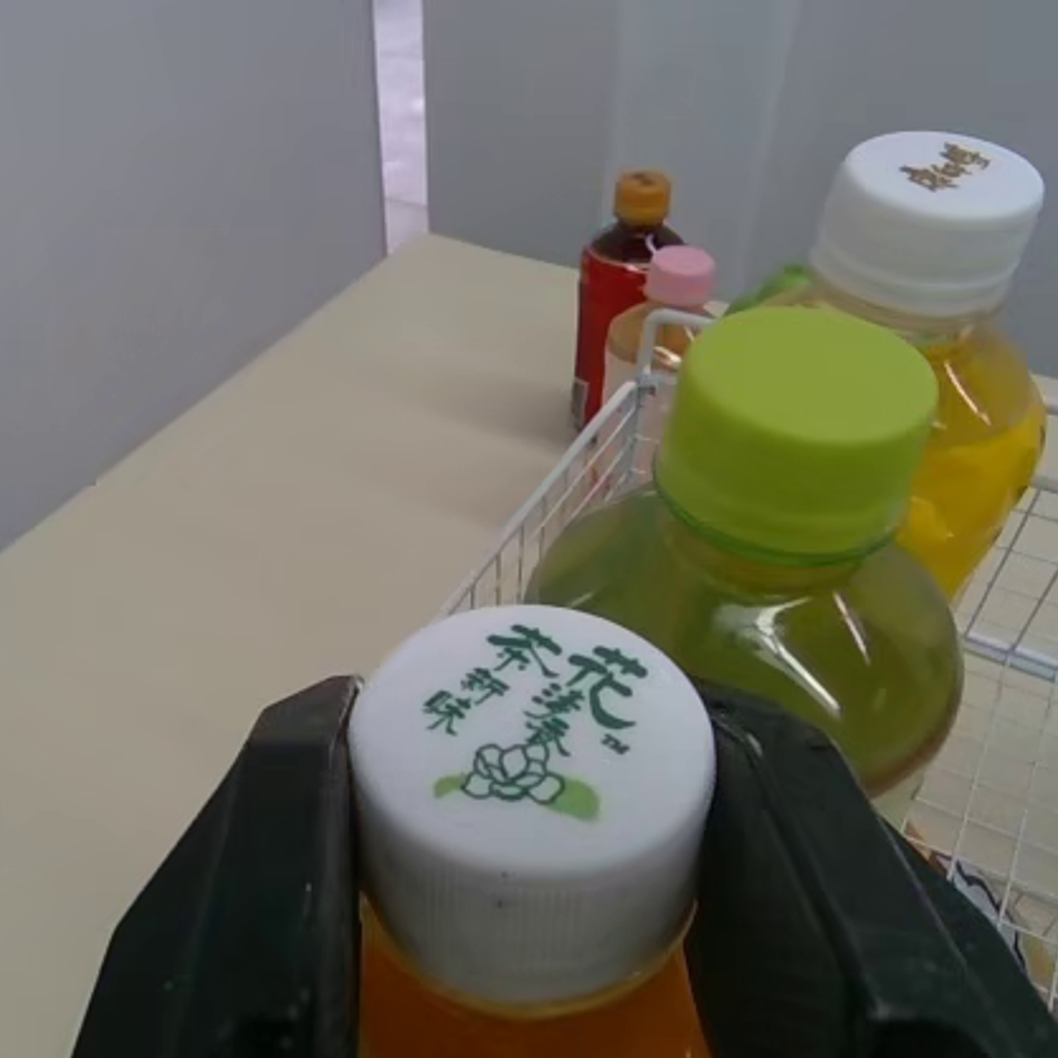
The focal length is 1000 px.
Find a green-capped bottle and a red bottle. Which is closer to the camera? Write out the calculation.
Green-capped bottle: pixel (755, 563), depth ≈ 11.0 cm
Red bottle: pixel (618, 254), depth ≈ 51.9 cm
Compare the depths: 11.0 < 51.9
Closer to the camera: green-capped bottle
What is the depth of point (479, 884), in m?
0.073
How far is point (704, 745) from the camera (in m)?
0.080
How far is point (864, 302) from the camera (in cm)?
15.7
